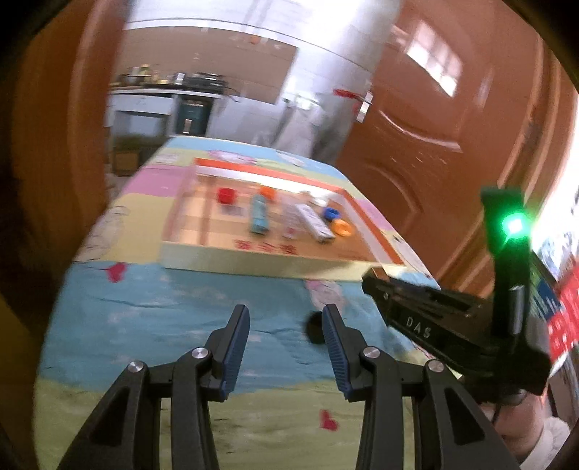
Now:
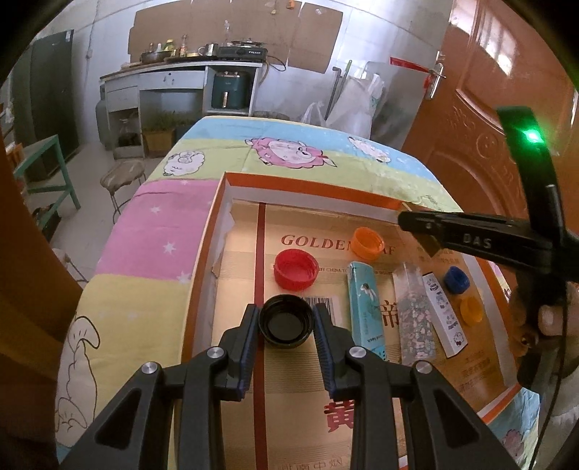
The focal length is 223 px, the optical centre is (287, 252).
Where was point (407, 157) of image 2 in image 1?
[323, 165]
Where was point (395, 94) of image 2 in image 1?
[334, 121]
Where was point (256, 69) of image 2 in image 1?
[216, 99]
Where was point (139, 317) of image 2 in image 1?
[150, 206]
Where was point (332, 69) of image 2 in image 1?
[282, 100]
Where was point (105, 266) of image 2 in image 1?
[129, 191]
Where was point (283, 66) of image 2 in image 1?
[240, 97]
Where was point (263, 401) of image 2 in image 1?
[206, 233]
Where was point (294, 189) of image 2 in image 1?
[229, 167]
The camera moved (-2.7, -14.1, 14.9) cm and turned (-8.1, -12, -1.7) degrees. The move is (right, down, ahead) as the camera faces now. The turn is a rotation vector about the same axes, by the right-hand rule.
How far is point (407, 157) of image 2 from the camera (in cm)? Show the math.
Match in image 1: (323, 165)
Lens distortion: too large to triangulate
Estimated depth ≈ 45.3 cm
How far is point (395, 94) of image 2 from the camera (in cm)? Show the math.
Match in image 1: (334, 121)
Lens distortion: too large to triangulate
Estimated depth ≈ 111.2 cm
